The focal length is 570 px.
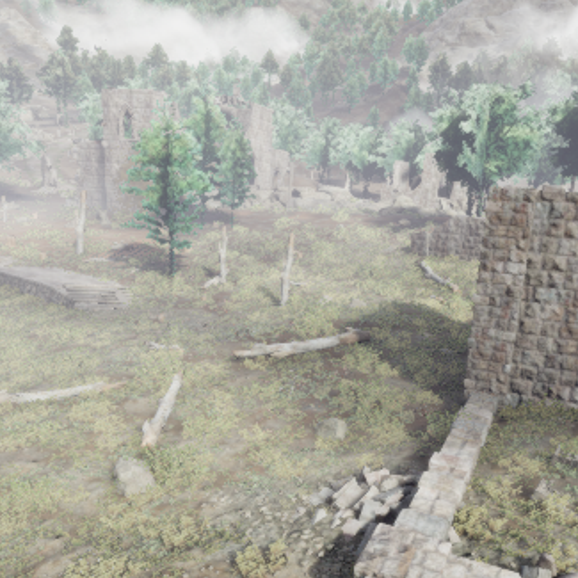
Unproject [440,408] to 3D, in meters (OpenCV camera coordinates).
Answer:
(4.84, 3.81, 17.36)

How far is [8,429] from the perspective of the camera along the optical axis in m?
17.0

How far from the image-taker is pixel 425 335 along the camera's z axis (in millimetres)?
23316

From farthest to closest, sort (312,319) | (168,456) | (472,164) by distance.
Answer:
1. (472,164)
2. (312,319)
3. (168,456)

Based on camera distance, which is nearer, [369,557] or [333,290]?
[369,557]

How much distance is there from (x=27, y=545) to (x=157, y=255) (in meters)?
31.9

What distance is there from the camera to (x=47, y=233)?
171ft

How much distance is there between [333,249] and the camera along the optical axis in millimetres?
42227

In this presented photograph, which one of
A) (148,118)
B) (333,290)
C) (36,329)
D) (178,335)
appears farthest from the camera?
(148,118)

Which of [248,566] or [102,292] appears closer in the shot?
[248,566]

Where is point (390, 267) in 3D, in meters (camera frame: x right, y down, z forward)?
(6.70, -1.27, 36.94)

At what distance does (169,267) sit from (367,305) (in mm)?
14351

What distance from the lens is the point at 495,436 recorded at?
14.2 m

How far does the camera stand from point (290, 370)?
788 inches

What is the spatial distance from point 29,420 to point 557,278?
15.8 meters

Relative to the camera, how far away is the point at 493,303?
16.1m

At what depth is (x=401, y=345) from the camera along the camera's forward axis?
21822 mm

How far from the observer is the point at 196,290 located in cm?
3493

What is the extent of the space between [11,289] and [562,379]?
105ft

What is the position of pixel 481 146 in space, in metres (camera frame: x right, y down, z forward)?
(14.38, -10.36, 42.51)

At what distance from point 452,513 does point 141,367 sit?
14.0 m

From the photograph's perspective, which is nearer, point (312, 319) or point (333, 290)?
point (312, 319)

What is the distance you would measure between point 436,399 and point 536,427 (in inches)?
152
